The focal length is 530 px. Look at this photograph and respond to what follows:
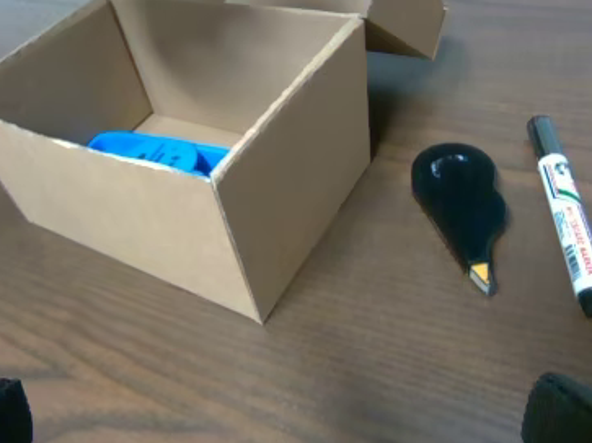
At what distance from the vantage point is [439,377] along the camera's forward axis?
0.24 metres

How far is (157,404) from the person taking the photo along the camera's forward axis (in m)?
0.25

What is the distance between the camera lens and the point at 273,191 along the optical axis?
0.24 metres

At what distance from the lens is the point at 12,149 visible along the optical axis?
0.28 m

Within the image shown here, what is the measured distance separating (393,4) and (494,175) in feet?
0.36

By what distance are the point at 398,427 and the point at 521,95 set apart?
9.91 inches

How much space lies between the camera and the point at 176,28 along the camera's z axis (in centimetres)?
35.6

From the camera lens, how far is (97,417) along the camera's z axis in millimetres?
245

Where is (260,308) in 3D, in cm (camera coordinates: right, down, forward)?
(-1.8, 4.4, 26.5)

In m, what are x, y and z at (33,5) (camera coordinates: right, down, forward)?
(-0.325, -0.268, 0.636)

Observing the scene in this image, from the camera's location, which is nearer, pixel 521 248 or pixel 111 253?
pixel 521 248

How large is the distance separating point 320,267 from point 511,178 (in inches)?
4.98

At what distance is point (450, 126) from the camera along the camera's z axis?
1.168ft

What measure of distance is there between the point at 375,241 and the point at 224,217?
0.11 metres

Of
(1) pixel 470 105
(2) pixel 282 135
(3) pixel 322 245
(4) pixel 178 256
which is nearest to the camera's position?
(2) pixel 282 135

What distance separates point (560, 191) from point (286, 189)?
146 millimetres

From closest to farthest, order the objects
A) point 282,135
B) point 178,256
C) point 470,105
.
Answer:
point 282,135 < point 178,256 < point 470,105

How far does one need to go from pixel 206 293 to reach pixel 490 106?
0.23 meters

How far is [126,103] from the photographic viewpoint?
1.285 feet

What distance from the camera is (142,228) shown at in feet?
0.87

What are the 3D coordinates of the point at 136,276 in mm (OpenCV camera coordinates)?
(-93, 32, 304)

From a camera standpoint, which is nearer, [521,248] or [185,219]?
[185,219]
